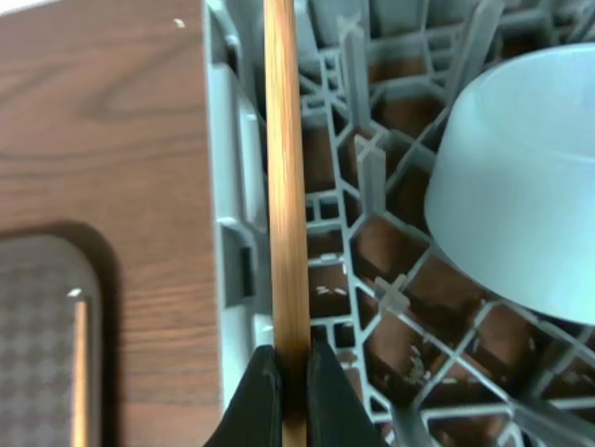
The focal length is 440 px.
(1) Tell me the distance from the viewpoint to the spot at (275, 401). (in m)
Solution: About 0.070 meters
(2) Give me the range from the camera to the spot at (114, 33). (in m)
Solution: About 0.313 meters
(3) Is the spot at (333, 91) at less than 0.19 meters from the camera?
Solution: No
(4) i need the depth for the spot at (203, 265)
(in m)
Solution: About 0.258 meters
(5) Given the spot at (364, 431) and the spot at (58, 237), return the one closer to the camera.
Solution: The spot at (364, 431)
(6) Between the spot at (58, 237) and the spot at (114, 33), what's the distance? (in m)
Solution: About 0.152 meters
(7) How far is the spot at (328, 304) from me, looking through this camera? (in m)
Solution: About 0.228 meters
